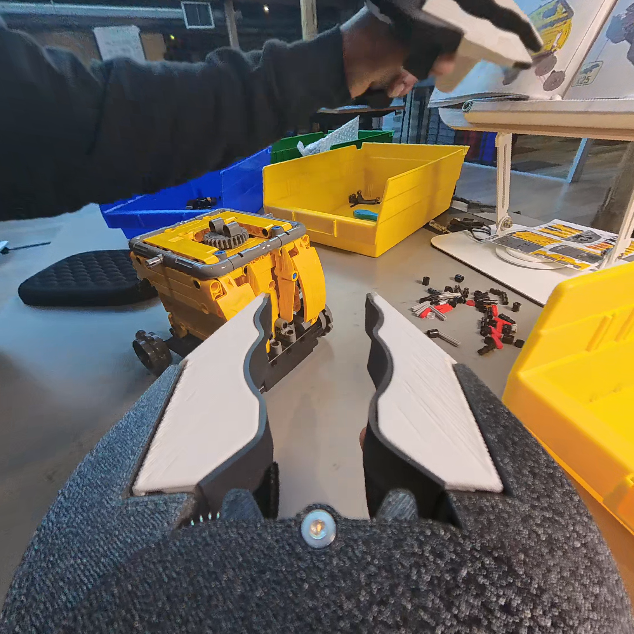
Input: Under 1.1 metres from the camera, the yellow bin at [356, 195]? Reply YES or NO.
Output: YES
Input: farther from camera: the yellow brick-built model at [228, 272] than the grey table at [70, 377]? Reply YES or NO.
Output: NO
Input: Depth to the point at [70, 551], please. I need it in metres.
Output: 0.051 metres
Input: At what distance from the camera does the point at [148, 344] appear, in metres?
Output: 0.248 metres
Input: Who is nearer to the camera, the white book stand at [579, 115] or the point at [598, 278]?
Output: the point at [598, 278]
Input: Which object, the point at [191, 149] or the point at [511, 198], has more distance to the camera?
Output: the point at [511, 198]
Input: Can you tell how far the point at [37, 367] is from the camera, in metres?
Output: 0.281 metres
Input: How long would a straight line from the grey table at [70, 377] to the yellow bin at [356, 195] be, in metres?
Output: 0.576 metres
